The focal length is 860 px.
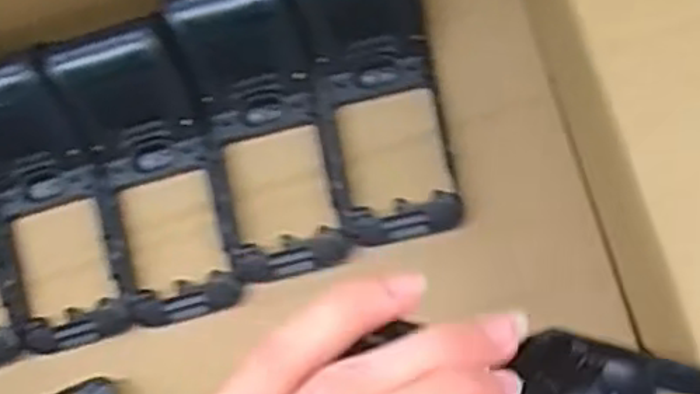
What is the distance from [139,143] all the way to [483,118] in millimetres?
217

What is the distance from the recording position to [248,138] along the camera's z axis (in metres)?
0.557

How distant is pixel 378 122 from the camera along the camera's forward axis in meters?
0.540

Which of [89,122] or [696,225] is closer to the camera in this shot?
[696,225]

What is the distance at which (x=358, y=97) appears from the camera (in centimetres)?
54.7

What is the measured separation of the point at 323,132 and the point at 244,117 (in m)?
0.050

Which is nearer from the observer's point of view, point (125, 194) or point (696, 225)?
point (696, 225)

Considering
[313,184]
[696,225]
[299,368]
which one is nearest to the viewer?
[299,368]

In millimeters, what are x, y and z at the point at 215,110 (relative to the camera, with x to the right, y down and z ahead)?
(-84, -54, 563)

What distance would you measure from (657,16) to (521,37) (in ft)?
0.413

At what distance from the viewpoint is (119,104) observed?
0.552 metres

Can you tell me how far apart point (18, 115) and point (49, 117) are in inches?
0.71

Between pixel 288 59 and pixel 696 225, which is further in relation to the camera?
pixel 288 59

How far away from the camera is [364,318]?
0.219 metres

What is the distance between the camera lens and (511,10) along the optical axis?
522mm

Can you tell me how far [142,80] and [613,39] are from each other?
284mm

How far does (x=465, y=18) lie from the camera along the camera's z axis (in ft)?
1.743

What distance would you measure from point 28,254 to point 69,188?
0.052 meters

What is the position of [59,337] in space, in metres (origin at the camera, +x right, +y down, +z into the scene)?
(-0.181, 0.089, 0.561)

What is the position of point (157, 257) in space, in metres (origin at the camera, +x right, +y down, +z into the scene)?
(-0.120, 0.039, 0.560)

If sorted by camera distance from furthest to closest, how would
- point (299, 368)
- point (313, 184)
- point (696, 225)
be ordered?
point (313, 184)
point (696, 225)
point (299, 368)

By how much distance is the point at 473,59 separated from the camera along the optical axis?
0.530 meters

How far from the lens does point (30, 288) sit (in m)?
0.573
